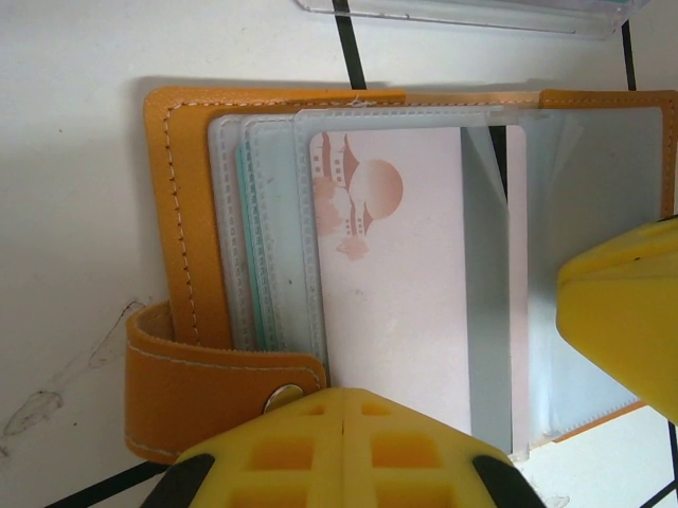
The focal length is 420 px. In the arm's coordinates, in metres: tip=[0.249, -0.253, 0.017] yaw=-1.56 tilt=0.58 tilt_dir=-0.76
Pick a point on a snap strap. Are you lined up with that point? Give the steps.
Snap strap: at (212, 376)
Going straight down, the gripper lands at: (326, 393)
Error right in the image ≈ -0.030 m
Error up in the image ≈ 0.016 m
Image right, in the arm's axes = (cos(yaw), sin(yaw)) = (cos(-1.56), sin(-1.56)) = (0.011, -1.000)
Image up, in the arm's axes = (-sin(yaw), cos(yaw)) = (1.000, 0.011)
Move = error right × image right + error up × image up = -0.030 × (0.011, -1.000) + 0.016 × (1.000, 0.011) = (0.016, 0.030) m
New position = tip + move = (0.249, -0.253) + (0.016, 0.030) = (0.265, -0.223) m
Length of the move = √(0.016² + 0.030²) = 0.034 m
Lined up (within 0.02 m)? 0.034 ≥ 0.02, so no
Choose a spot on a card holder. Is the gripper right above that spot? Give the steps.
Card holder: at (178, 221)
Going straight down, the gripper lands at: (326, 393)
Error right in the image ≈ -0.034 m
Error up in the image ≈ 0.042 m
Image right, in the arm's axes = (cos(yaw), sin(yaw)) = (cos(-1.56), sin(-1.56)) = (0.011, -1.000)
Image up, in the arm's axes = (-sin(yaw), cos(yaw)) = (1.000, 0.011)
Move = error right × image right + error up × image up = -0.034 × (0.011, -1.000) + 0.042 × (1.000, 0.011) = (0.042, 0.034) m
New position = tip + move = (0.249, -0.253) + (0.042, 0.034) = (0.291, -0.219) m
Length of the move = √(0.042² + 0.034²) = 0.054 m
Lined up (within 0.02 m)? 0.054 ≥ 0.02, so no
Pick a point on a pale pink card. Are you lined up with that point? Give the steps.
Pale pink card: at (403, 275)
Going straight down, the gripper lands at: (326, 393)
Error right in the image ≈ 0.013 m
Error up in the image ≈ 0.030 m
Image right, in the arm's axes = (cos(yaw), sin(yaw)) = (cos(-1.56), sin(-1.56)) = (0.011, -1.000)
Image up, in the arm's axes = (-sin(yaw), cos(yaw)) = (1.000, 0.011)
Move = error right × image right + error up × image up = 0.013 × (0.011, -1.000) + 0.030 × (1.000, 0.011) = (0.030, -0.013) m
New position = tip + move = (0.249, -0.253) + (0.030, -0.013) = (0.279, -0.266) m
Length of the move = √(0.030² + (-0.013)²) = 0.033 m
Lined up (within 0.02 m)? 0.033 ≥ 0.02, so no
